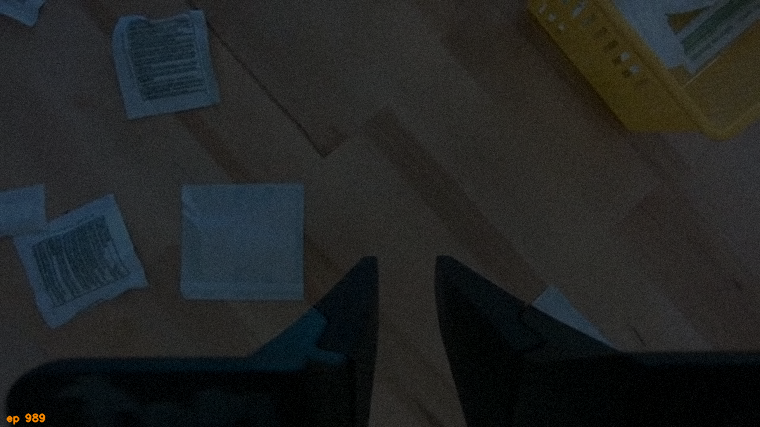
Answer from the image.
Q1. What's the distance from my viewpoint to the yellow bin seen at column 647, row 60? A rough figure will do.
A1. 15 centimeters

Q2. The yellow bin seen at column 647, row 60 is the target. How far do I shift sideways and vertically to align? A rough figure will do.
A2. 9 centimeters right; 6 centimeters up

